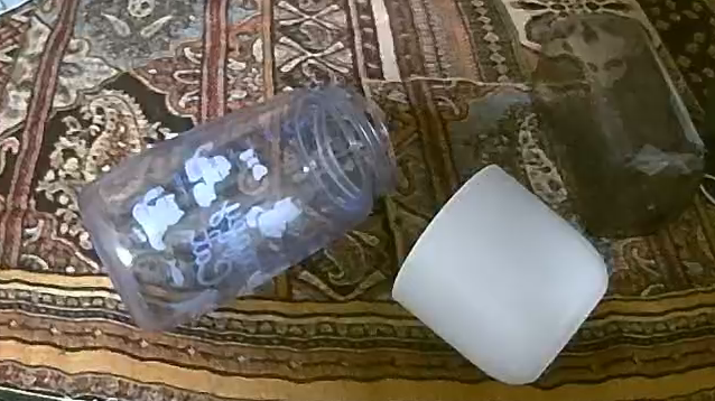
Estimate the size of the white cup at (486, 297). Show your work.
Real span ≈ 6.3 cm
Edge pixels: (449, 344), (554, 213)
Apparent span = sqrt((554 - 449)^2 + (344 - 213)^2) = 168 px
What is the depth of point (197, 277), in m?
0.256
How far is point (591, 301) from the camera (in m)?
0.228
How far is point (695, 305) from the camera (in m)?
0.276
